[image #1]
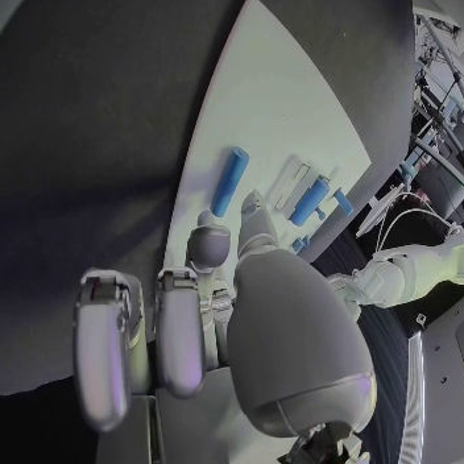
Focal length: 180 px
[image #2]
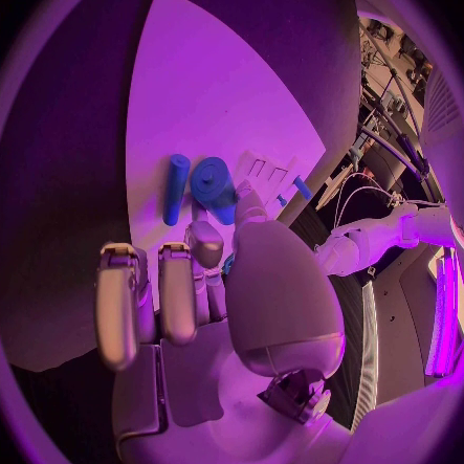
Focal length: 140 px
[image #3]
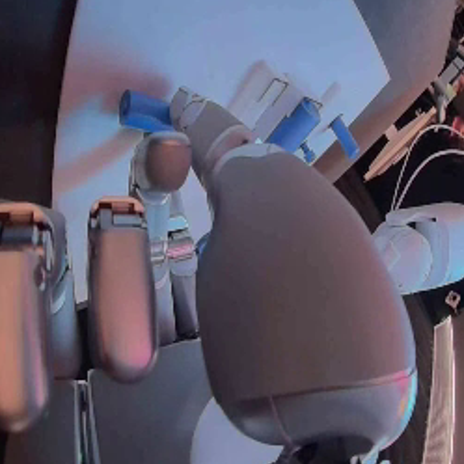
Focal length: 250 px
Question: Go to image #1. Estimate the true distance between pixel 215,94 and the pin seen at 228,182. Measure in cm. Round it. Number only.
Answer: 5

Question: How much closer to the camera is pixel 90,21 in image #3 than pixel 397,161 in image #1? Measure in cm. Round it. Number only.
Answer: 38

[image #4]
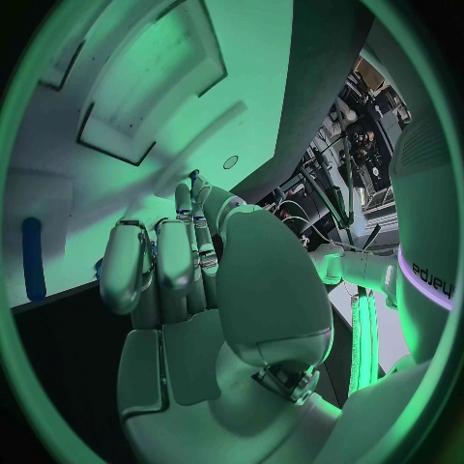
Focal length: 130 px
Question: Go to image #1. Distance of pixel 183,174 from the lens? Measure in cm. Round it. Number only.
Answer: 13

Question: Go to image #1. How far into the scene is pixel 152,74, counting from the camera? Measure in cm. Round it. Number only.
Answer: 8

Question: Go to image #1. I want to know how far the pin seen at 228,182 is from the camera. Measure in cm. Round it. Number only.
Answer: 14

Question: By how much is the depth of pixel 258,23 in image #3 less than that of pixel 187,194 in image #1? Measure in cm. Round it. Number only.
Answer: 3

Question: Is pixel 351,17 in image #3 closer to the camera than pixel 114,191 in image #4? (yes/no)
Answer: No

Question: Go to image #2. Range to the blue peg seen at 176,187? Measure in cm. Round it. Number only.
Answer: 10

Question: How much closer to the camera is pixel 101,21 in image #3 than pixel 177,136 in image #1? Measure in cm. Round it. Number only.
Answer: 4

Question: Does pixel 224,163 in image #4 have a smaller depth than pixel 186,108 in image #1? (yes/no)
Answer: No

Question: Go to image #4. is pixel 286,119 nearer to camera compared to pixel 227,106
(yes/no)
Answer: No

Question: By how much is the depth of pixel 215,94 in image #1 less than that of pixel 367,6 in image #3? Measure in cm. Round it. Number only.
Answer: 5

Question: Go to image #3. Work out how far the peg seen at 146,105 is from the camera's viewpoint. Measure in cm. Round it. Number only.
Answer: 11

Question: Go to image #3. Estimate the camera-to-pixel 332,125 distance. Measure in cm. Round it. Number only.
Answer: 28

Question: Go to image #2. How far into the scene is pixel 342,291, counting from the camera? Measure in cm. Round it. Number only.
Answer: 154

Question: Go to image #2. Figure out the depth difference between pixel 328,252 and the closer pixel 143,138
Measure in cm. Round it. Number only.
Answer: 25

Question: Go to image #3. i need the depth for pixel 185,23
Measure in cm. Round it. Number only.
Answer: 9

